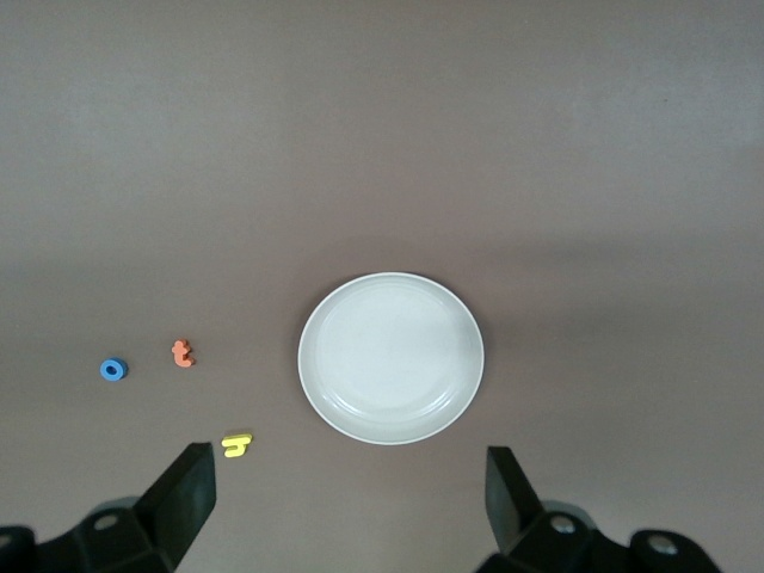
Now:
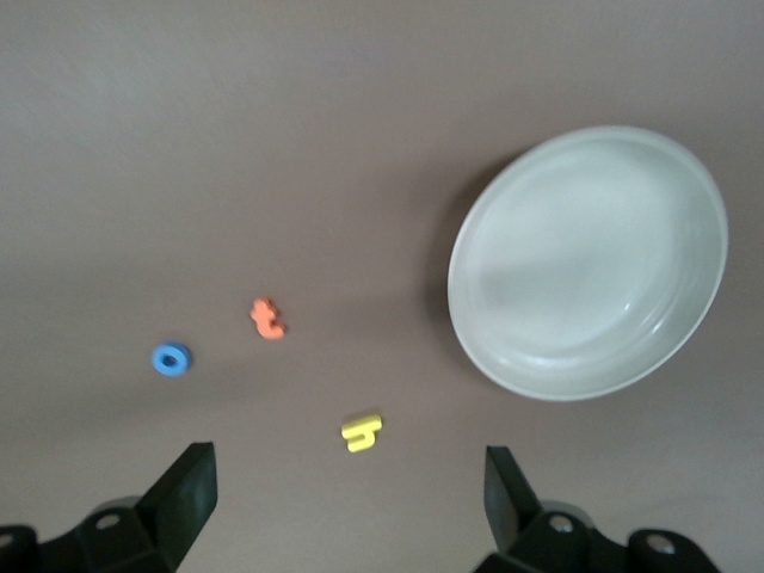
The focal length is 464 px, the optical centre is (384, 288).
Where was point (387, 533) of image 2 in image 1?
[246, 526]
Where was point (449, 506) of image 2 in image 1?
[294, 513]
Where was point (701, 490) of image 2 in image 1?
[483, 533]
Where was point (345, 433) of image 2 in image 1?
[224, 443]
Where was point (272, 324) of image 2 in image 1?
[185, 357]
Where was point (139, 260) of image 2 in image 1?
[105, 301]
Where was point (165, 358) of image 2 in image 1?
[108, 368]
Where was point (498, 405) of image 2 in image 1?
[335, 441]
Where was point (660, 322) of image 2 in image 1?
[448, 401]
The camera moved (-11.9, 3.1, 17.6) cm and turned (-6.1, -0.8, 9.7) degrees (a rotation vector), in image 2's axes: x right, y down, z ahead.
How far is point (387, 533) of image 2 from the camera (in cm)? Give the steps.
Match in image 1: (246, 526)
Lens distortion: small
Without the rotation = (246, 526) rotated by (6.1, 0.8, -9.7) degrees = (295, 484)
Disparity in x = 295 - 387 = -92 px
Pixels from centre = 295 - 384 = -89 px
Depth = (focal length * move right - pixels from centre * move ahead) / disparity = (464 * (-11.9) - (-89) * 17.6) / (-92) = (-5521.6 - (-1566.4)) / (-92) = -3955.2 / (-92) = 43.0 cm
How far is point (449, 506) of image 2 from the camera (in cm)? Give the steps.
Match in image 1: (294, 513)
Lens distortion: small
Without the rotation = (294, 513) rotated by (6.1, 0.8, -9.7) degrees = (338, 465)
Disparity in x = 338 - 449 = -111 px
Pixels from centre = 338 - 384 = -46 px
Depth = (focal length * move right - pixels from centre * move ahead) / disparity = (464 * (-11.9) - (-46) * 17.6) / (-111) = (-5521.6 - (-809.6)) / (-111) = -4712 / (-111) = 42.5 cm
